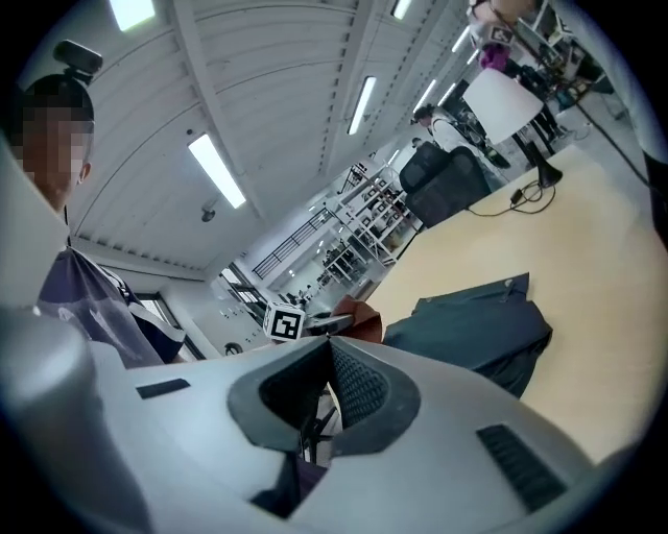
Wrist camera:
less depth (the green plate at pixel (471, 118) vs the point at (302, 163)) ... Green plate not visible.
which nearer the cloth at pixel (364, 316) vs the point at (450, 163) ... The cloth at pixel (364, 316).
